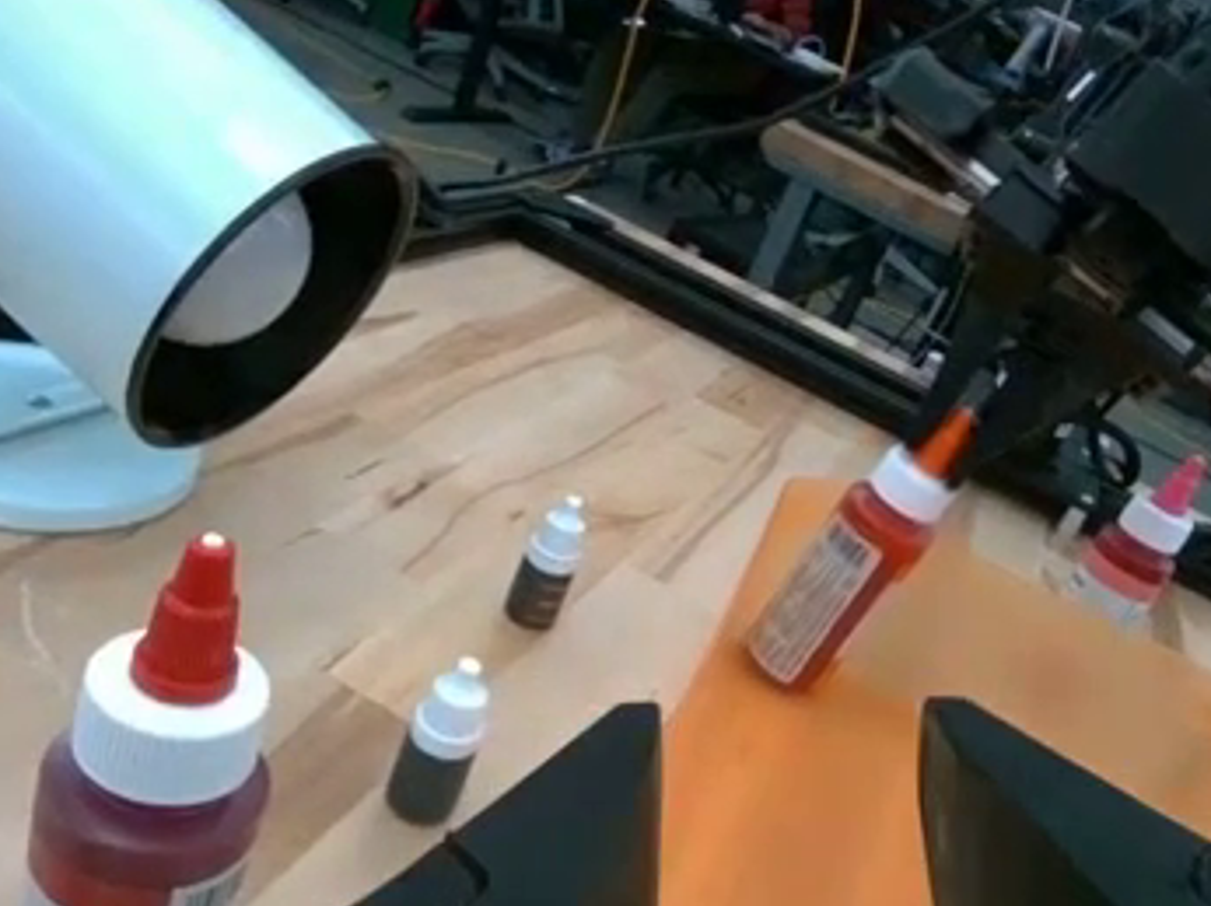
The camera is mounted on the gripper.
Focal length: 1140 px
**How broad is the orange-tipped bottle at 880,529 in centimeters? Just the number.**
3.1

**how long the orange-tipped bottle at 880,529 is in centimeters? Just the number.**
12.1

**Which is closest to the camera between the orange-tipped bottle at 880,529 and the red bottle at 155,774?**
red bottle

**dist the orange-tipped bottle at 880,529 to the cylinder at 173,204 in centimeters? Just the number.**
23.6

